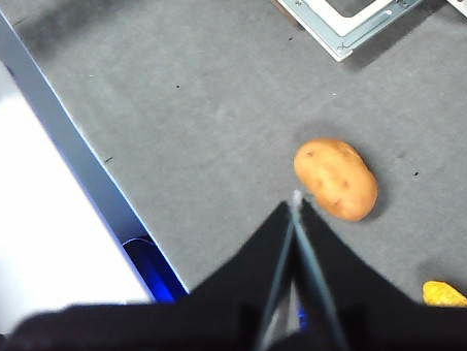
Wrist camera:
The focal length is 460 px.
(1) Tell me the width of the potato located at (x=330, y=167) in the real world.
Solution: 0.06 meters
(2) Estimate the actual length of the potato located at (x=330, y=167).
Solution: 0.09 meters
